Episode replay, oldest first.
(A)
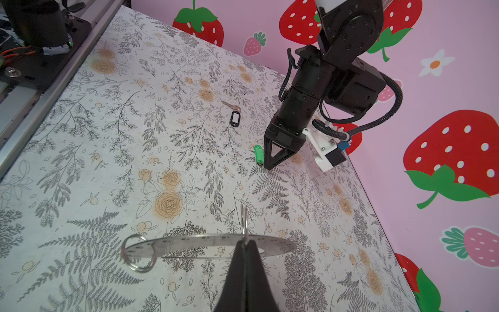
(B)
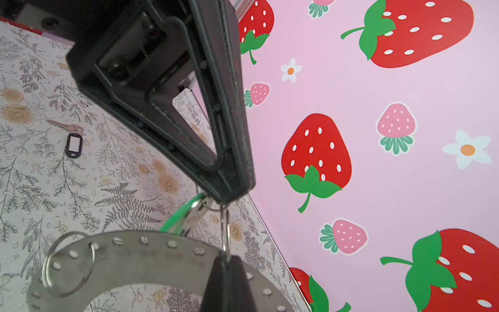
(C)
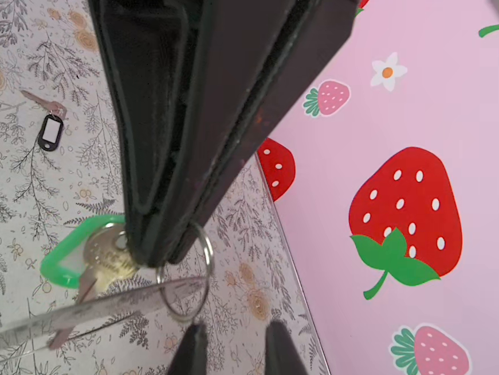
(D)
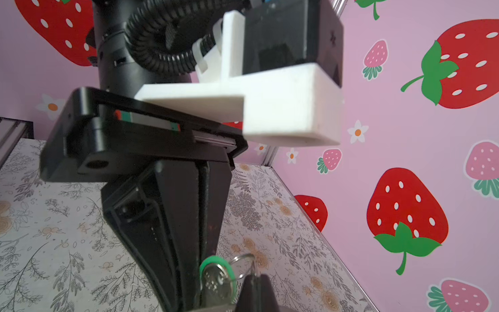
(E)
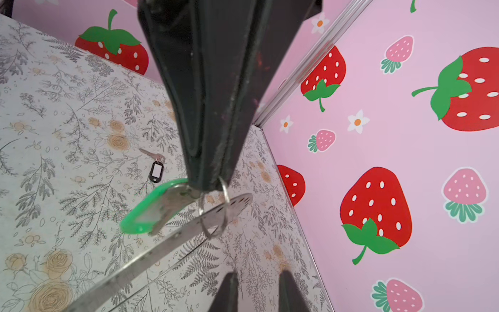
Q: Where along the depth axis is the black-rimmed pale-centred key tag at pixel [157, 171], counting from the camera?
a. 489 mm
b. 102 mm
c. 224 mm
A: a
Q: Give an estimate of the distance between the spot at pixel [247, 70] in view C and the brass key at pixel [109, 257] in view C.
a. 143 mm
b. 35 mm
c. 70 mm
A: c
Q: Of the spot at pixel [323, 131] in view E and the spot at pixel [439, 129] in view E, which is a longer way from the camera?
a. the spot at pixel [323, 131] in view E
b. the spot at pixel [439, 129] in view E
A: a
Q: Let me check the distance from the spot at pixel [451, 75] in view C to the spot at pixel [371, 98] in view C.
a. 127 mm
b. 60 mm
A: a
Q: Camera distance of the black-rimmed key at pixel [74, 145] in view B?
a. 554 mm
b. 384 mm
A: b
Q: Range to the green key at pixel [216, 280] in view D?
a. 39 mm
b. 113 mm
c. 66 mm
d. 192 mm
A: b
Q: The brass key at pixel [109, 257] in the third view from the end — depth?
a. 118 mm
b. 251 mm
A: a
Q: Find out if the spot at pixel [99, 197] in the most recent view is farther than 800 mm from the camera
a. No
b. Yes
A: a
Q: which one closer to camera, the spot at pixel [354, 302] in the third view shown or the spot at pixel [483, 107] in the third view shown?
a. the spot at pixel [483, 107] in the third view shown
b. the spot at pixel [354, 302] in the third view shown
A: a
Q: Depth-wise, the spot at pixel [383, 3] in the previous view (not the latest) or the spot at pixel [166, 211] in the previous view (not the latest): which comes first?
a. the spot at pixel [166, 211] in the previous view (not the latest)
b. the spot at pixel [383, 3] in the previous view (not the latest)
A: a
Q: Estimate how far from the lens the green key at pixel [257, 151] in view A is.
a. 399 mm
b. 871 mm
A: a
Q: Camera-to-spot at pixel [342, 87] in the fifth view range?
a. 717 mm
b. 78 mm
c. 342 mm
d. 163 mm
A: a
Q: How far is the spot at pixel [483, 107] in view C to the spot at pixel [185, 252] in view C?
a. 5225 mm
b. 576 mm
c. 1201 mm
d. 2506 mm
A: b
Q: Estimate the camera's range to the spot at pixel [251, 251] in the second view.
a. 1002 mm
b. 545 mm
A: b
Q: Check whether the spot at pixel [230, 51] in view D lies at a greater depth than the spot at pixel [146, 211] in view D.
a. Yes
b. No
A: b
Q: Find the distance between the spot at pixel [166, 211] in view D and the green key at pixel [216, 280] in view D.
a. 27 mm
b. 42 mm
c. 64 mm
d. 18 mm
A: b
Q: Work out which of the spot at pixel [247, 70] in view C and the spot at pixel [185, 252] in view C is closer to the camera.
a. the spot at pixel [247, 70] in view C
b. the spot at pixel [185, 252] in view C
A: a
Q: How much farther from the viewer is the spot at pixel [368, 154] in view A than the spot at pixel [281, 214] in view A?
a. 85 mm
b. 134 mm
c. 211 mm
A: c
